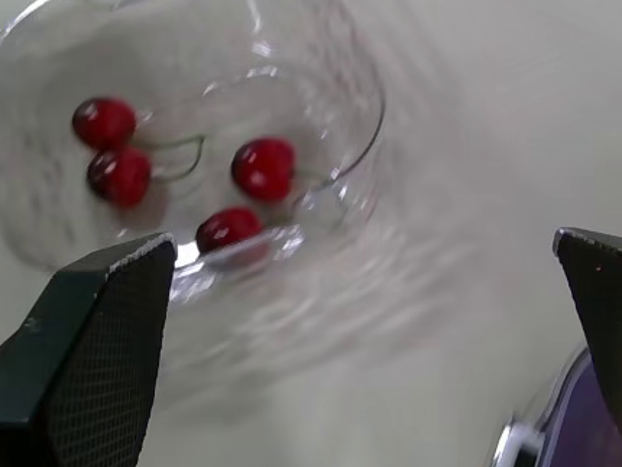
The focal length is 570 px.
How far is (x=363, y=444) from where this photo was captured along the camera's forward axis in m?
0.231

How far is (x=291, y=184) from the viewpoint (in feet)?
0.887

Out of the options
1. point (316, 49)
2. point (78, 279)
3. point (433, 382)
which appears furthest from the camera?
point (316, 49)

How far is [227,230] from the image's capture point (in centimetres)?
25.4

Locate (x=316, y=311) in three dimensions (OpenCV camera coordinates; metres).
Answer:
(0.002, 0.035, 0.257)

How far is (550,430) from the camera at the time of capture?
0.507 ft

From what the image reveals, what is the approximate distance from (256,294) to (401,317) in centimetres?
6.7

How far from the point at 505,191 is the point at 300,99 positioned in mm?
118

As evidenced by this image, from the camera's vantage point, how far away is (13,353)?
2.45 inches

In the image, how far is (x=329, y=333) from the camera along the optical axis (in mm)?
252

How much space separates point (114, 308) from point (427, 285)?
196 millimetres

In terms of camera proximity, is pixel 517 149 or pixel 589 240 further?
pixel 517 149

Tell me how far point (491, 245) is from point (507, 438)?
0.376ft

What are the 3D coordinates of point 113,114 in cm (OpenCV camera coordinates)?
(-10.2, -6.1, 29.0)

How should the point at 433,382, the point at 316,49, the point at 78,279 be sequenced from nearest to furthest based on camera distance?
the point at 78,279 < the point at 433,382 < the point at 316,49

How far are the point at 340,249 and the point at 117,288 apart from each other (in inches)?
7.63

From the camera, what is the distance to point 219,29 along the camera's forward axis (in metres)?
0.333

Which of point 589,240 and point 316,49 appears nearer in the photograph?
point 589,240

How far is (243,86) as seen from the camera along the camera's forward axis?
314 millimetres

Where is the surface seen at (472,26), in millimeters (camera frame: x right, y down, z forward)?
(90, -116, 310)

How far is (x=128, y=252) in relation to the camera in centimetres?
8.6

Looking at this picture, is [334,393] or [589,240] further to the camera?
[334,393]

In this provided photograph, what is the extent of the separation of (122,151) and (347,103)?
11.7 cm
